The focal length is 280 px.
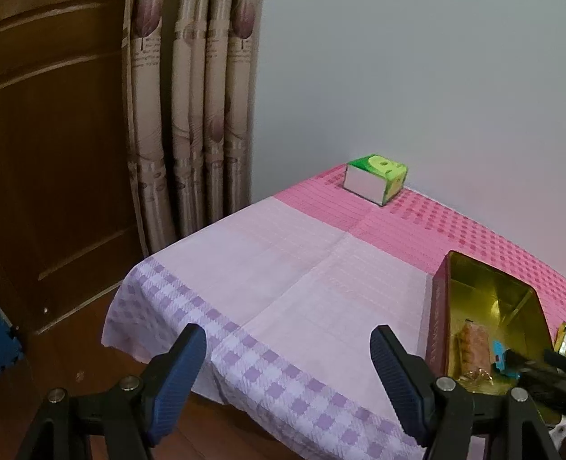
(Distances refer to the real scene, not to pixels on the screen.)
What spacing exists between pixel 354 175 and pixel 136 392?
21.12 inches

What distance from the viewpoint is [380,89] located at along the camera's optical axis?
0.58 metres

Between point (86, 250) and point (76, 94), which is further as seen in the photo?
point (86, 250)

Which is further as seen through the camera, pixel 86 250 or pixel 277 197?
pixel 86 250

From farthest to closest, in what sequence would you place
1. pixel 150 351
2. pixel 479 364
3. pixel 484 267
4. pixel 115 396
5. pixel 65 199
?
pixel 65 199 → pixel 150 351 → pixel 484 267 → pixel 479 364 → pixel 115 396

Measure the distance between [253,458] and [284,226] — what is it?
1.854 ft

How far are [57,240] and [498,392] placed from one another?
109.9cm

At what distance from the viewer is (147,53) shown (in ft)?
1.69

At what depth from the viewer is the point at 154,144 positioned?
0.67 m

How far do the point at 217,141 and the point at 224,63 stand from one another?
0.25 m

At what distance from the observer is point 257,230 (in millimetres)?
412

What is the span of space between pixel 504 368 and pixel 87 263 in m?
1.12

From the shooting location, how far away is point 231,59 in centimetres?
72.2

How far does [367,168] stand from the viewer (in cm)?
52.3

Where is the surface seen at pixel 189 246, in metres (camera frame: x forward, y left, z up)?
(0.364, 0.128, -0.022)

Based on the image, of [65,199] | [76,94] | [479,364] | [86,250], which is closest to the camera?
[479,364]

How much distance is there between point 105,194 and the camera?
779mm

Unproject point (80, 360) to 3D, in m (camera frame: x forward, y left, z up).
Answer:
(0.640, 0.659, -0.402)

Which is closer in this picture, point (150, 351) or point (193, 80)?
point (150, 351)

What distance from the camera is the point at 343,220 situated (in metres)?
0.47

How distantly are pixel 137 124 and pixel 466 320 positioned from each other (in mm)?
795

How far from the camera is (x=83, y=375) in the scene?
1.978 feet

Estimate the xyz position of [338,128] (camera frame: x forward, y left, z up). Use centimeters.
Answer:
(70.0, -14.6, 27.5)
